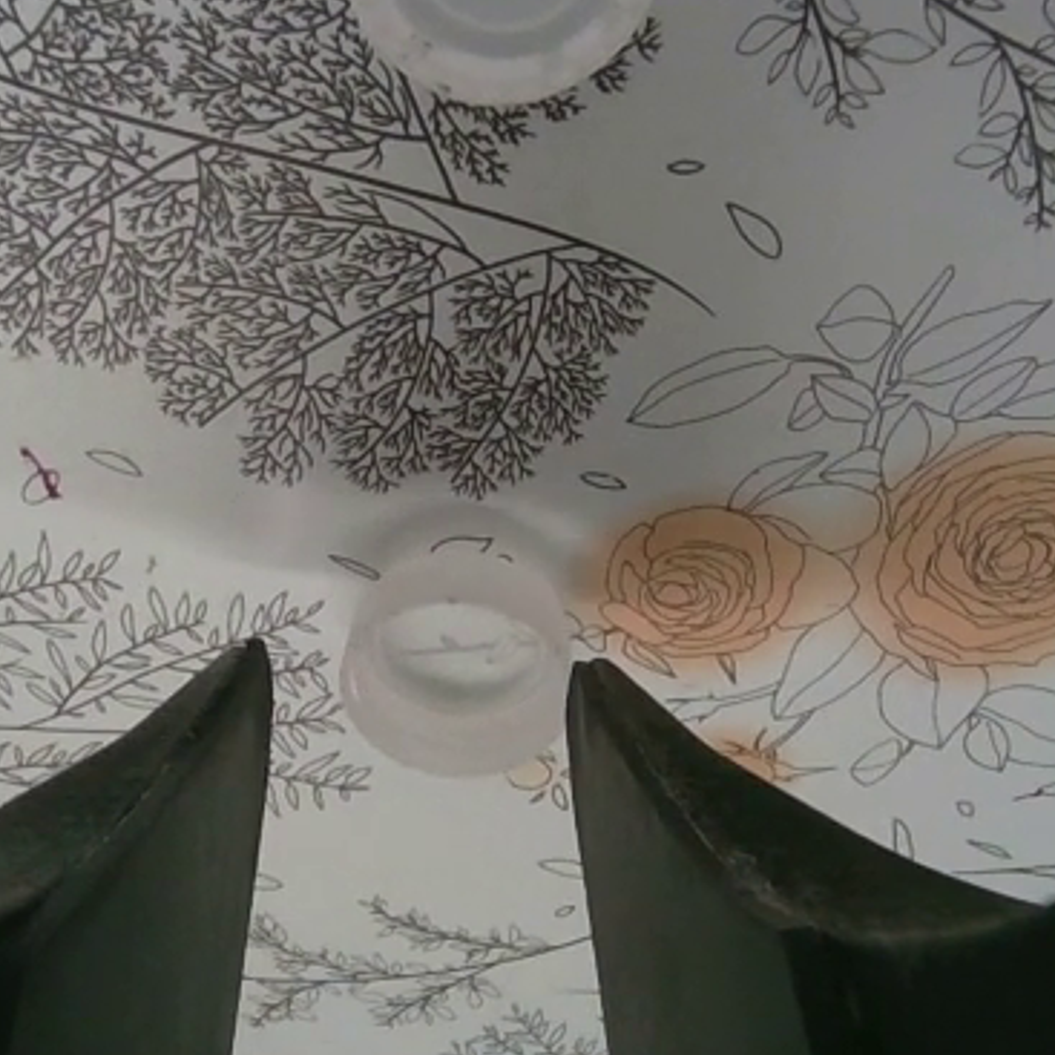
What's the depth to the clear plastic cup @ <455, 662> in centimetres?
Judging by eye, the clear plastic cup @ <455, 662> is 16.4 cm from the camera.
